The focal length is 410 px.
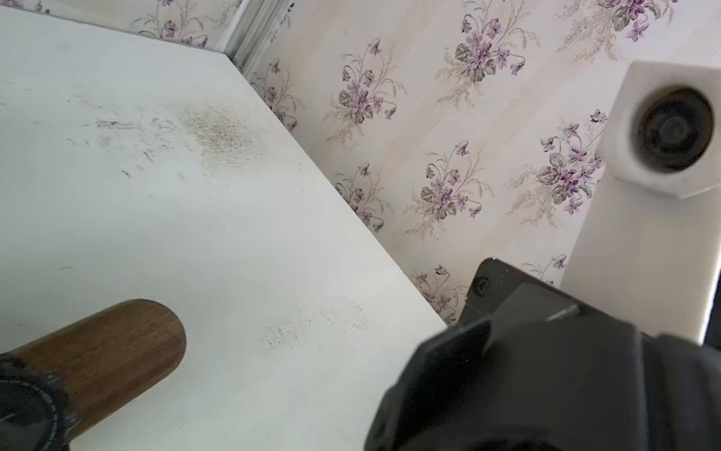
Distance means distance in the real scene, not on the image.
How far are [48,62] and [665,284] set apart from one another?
58.5 centimetres

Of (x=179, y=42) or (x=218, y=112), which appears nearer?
(x=218, y=112)

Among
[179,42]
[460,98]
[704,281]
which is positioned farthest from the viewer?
[179,42]

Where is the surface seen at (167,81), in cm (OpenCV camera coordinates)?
(-24.0, -17.0, 60.8)

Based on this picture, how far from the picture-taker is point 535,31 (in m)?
0.582

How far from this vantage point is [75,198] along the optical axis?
16.14 inches

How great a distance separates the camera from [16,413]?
202 mm

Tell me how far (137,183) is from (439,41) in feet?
1.493

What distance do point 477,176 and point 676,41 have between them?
0.318m

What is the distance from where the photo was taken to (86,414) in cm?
23.1

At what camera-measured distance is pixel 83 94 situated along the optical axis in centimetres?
50.1

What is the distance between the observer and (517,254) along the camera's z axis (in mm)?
644

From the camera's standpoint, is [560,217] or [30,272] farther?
[560,217]

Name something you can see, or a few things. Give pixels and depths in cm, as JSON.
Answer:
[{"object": "dark-brown wooden bar stand", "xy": [113, 349], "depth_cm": 25.3}]

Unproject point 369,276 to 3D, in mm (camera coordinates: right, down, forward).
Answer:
(18, 71, 597)

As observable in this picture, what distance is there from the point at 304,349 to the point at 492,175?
393 mm

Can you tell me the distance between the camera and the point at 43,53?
50.7cm

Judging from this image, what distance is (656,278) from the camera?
0.356 ft
